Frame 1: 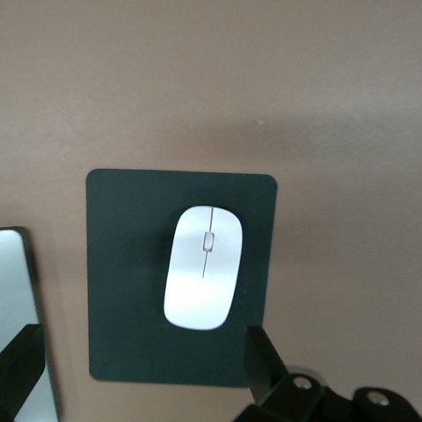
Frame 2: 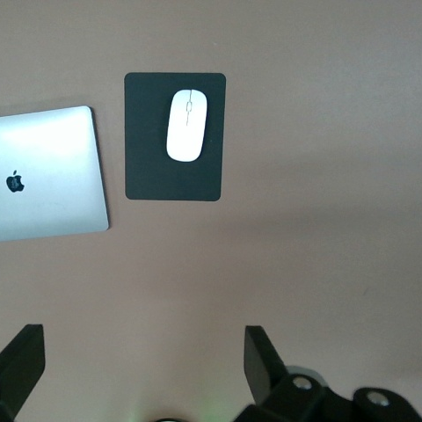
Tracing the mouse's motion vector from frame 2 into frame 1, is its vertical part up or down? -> down
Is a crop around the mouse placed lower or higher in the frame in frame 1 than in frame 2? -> lower
